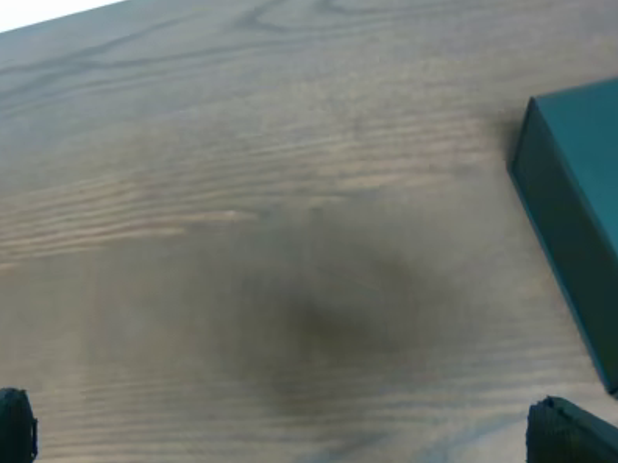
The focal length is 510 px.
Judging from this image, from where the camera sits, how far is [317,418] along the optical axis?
13.16 inches

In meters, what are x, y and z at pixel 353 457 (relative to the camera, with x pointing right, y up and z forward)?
(0.028, -0.143, 0.319)

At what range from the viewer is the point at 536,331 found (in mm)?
343

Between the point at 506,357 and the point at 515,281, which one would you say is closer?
the point at 506,357

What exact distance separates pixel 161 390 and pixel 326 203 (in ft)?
0.632

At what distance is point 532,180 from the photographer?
36.7cm

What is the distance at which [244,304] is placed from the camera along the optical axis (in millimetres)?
383

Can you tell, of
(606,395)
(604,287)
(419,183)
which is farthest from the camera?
(419,183)

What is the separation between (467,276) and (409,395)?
9.5 cm

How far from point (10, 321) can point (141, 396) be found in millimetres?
142

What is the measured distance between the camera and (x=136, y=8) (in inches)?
23.58

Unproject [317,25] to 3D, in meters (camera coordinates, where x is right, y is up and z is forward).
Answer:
(0.008, 0.213, 0.529)

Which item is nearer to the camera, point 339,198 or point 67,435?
point 67,435

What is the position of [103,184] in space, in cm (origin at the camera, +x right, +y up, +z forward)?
(-19.2, 4.4, 46.5)

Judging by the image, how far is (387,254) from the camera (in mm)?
386

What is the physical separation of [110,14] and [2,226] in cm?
29.9

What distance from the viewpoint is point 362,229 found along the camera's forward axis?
1.313ft

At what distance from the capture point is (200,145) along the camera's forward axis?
1.547ft

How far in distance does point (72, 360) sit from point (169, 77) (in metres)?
0.303

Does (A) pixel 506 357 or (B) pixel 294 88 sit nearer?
(A) pixel 506 357

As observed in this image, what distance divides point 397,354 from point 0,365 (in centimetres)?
30.9

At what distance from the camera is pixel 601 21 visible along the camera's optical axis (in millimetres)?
472

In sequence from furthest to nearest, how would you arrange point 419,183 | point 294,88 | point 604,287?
point 294,88 → point 419,183 → point 604,287
